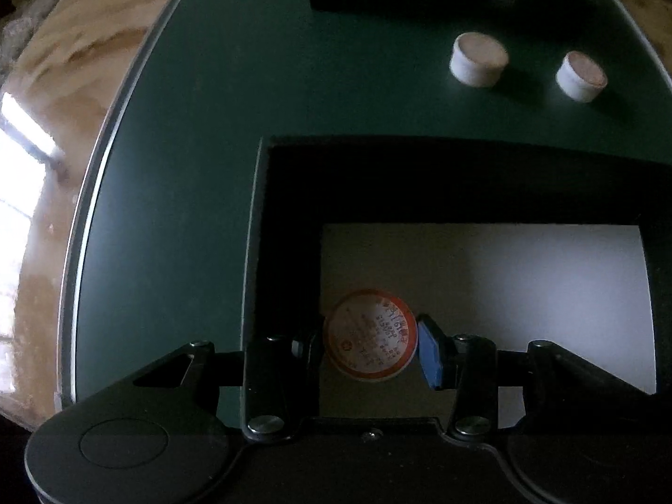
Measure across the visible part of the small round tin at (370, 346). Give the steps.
Physical size ~ 3.7 cm
Edge pixels: (370, 289), (370, 381)
Size in the image = 381 - 289 = 92 px
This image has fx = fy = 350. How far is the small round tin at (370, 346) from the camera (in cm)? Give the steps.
Distance from the camera = focal length * physical size / size in the image = 350 * 3.7 / 92 = 14.1 cm
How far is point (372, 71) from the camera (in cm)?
23.2
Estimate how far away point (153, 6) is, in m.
0.285
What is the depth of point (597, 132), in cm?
22.6
